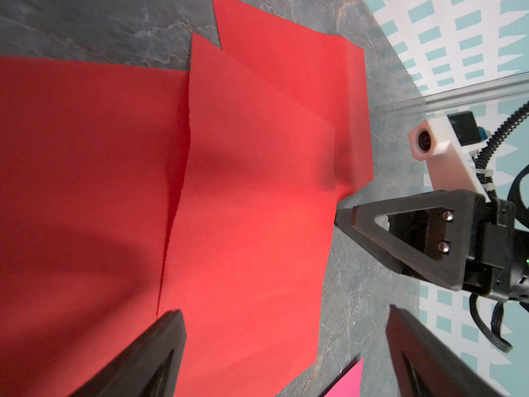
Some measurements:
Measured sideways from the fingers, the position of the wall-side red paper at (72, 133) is 7.9 cm left.
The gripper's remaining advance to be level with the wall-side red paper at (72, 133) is 2.4 cm.
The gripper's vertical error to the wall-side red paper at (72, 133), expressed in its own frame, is 6.9 cm up.
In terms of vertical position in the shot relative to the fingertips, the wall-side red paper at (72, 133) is further up.
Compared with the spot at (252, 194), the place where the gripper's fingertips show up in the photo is lower.
